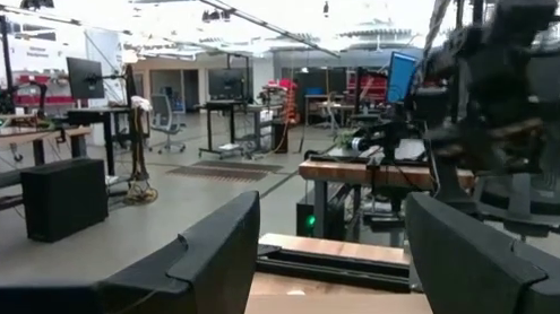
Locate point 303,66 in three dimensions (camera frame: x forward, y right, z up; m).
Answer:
(5.679, 0.377, 1.425)

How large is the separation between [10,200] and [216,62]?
11.229 ft

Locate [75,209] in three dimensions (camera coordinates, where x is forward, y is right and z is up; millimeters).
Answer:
(3180, -1702, -436)

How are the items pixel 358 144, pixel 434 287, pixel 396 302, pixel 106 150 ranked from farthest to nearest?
1. pixel 106 150
2. pixel 358 144
3. pixel 396 302
4. pixel 434 287

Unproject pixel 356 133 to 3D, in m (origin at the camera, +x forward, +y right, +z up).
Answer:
(1.584, 0.338, 0.102)

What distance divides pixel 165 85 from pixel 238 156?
1588 millimetres

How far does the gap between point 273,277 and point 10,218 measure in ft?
12.432

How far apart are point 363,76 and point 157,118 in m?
3.555

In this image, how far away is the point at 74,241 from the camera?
3.031 meters

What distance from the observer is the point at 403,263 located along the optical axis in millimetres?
695

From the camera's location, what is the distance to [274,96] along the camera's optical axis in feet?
19.072

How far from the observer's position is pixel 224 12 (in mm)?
5530

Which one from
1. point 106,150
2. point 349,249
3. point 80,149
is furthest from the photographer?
point 106,150

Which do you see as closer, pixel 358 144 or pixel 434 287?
pixel 434 287

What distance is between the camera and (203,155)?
622.6 centimetres

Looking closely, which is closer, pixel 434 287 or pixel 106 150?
pixel 434 287

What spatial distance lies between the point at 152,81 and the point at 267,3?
2163 millimetres

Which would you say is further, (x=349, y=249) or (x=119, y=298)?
(x=349, y=249)

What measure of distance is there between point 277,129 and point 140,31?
8.280ft

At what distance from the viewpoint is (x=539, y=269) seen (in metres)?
0.059

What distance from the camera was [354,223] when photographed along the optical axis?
2.516m

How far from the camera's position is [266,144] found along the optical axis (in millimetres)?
6064

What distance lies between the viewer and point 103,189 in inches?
136.22
